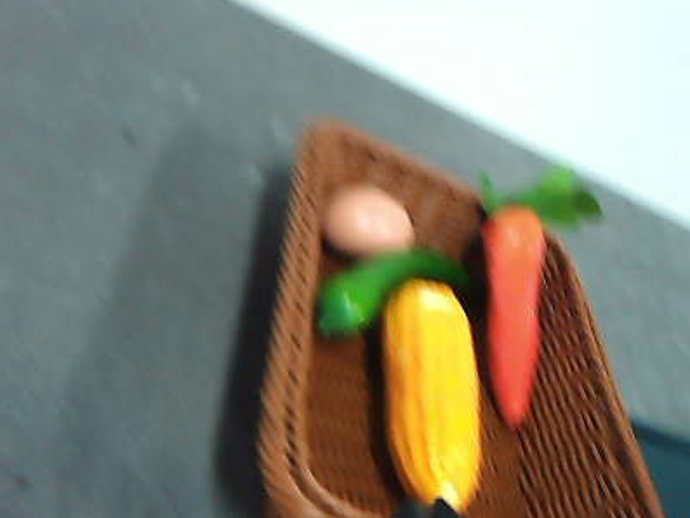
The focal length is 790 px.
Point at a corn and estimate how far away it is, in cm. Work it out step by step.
Position in the image: (431, 372)
Edges: (385, 398), (479, 392)
Size in pixels = sqrt((479 - 385)^2 + (398 - 392)^2) = 94 px
True size: about 4.4 cm
Depth = focal length * true size / size in pixels = 790 * 4.4 / 94 = 37.0 cm
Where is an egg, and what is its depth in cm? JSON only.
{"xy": [369, 221], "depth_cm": 45.3}
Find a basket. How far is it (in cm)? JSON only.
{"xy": [565, 508], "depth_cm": 39.4}
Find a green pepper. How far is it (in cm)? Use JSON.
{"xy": [353, 296], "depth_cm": 39.7}
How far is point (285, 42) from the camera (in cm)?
67.0
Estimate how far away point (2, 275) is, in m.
0.341
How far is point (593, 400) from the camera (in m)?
0.428
